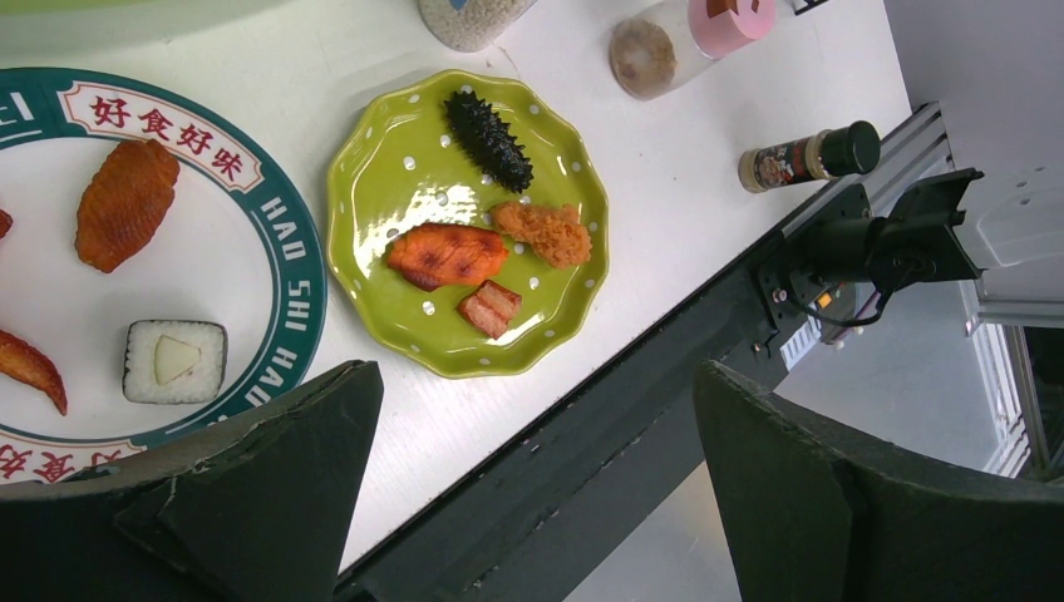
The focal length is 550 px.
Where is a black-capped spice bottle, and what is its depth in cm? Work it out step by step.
Location: (836, 153)
Opposite edges: (804, 138), (815, 179)
Size in the image = sqrt((815 - 804)^2 + (179 - 138)^2) = 42 px
Actual size ≈ 3.5 cm
Depth = focal length * actual size / size in the image = 550 * 3.5 / 42 = 45.8 cm
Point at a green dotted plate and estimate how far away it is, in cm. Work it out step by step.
Location: (408, 182)
Opposite edges: (467, 73), (467, 376)
Size in the image = 376 - 73 = 303 px
Actual size ≈ 19.1 cm
Depth = focal length * actual size / size in the image = 550 * 19.1 / 303 = 34.7 cm
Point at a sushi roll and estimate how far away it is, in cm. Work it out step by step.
Location: (175, 350)
Opposite edges: (173, 403), (176, 322)
Size in the image = sqrt((176 - 173)^2 + (403 - 322)^2) = 81 px
Actual size ≈ 4.0 cm
Depth = focal length * actual size / size in the image = 550 * 4.0 / 81 = 27.2 cm
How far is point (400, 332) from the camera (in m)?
0.338
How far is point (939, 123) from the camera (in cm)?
68.2
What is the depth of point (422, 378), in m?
0.356
